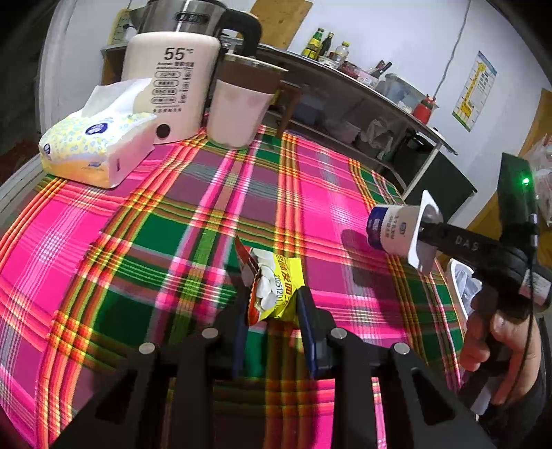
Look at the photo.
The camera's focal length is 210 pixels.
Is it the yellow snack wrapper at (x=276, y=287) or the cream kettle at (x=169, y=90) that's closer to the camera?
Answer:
the yellow snack wrapper
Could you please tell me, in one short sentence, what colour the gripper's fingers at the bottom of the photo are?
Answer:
The gripper's fingers are black.
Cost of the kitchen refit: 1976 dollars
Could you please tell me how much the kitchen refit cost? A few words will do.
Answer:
1976 dollars
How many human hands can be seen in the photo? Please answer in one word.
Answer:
One
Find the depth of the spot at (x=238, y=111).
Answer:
24.0 centimeters
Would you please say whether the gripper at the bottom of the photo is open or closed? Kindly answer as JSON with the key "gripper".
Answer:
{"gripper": "open"}
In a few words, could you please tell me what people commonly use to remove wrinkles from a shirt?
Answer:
A clothes iron
